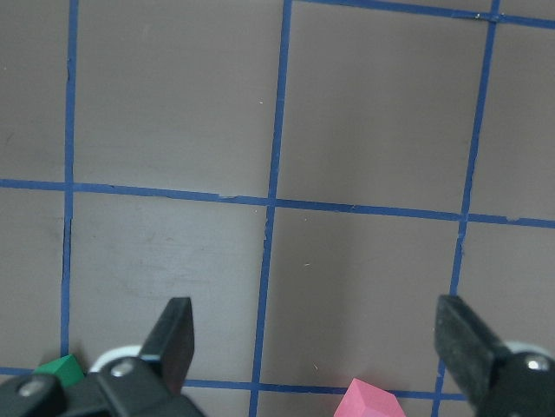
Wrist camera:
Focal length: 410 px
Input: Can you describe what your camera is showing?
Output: I see a flat greyish surface marked with a grid of blue lines, with a green object at the lower left, a pink object at the bottom, and dark gripper fingers at the lower edge.
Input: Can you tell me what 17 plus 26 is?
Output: It's 43
Input: The table at pixel (314, 321) from the point at (414, 37), distance, in mm? Reply in plain English.
Output: The segment joining the table at pixel (314, 321) and the point at (414, 37) has a length of 363 mm.
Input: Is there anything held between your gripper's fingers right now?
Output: No, my gripper's fingers are apart with nothing held between them.
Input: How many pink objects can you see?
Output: Just one
